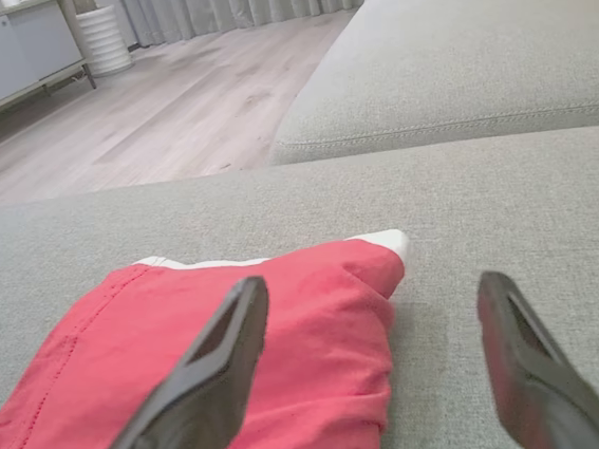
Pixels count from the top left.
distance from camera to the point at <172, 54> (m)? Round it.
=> 3.55m
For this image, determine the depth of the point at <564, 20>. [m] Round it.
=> 0.74m
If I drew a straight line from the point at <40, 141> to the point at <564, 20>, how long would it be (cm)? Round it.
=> 221cm
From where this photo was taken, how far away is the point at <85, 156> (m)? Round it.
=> 2.03m
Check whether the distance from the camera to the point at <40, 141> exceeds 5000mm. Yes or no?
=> no
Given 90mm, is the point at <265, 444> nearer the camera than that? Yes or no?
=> no
